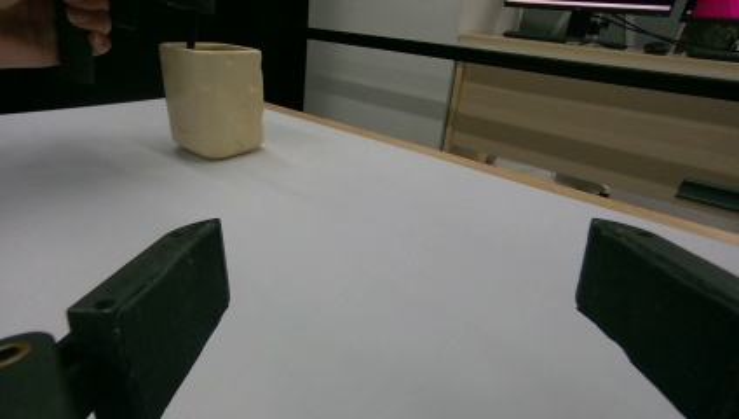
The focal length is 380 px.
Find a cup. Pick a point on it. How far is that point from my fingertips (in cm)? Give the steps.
Where the fingertips would meet: pixel (398, 231), depth ≈ 11.2 cm
Cup: pixel (211, 98), depth ≈ 37.3 cm
Ahead = object depth - fingertip depth = 37.3 - 11.2 = 26.1 cm
Right of the fingertips ≈ -16.4 cm
Down from the fingertips ≈ -11.5 cm
Total distance = √(ahead² + right² + down²) = √(26.1² + (-16.4)² + (-11.5)²) = 32.9 cm
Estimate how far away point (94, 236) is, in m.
0.263
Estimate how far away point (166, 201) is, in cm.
31.6
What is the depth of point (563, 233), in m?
0.327
